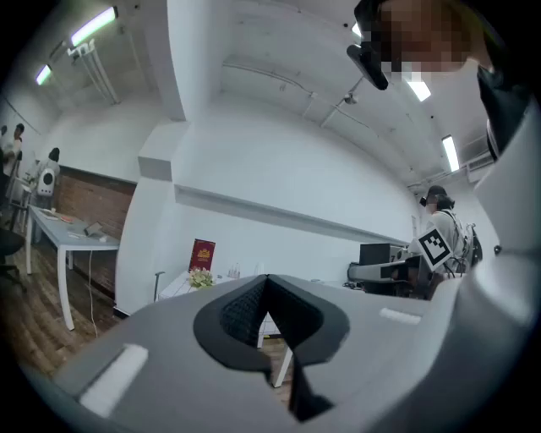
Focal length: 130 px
The camera sees the red upright card located at [202, 254] at a depth of 0.92 metres.
The z-distance from the camera to pixel [357, 230] is 1.53 metres.
Between pixel [268, 128] and pixel [157, 204], the greater distance from the camera belongs to pixel [268, 128].
The camera is separated from pixel [238, 241] by 1.28 metres.
Pixel [238, 241] lies at a distance from the red upright card located at [202, 254] of about 0.42 metres.
Pixel [215, 207] lies at roughly 1.31 metres from the camera.
Measured point to point, pixel [157, 204] and pixel [265, 233] are 1.15 metres apart.
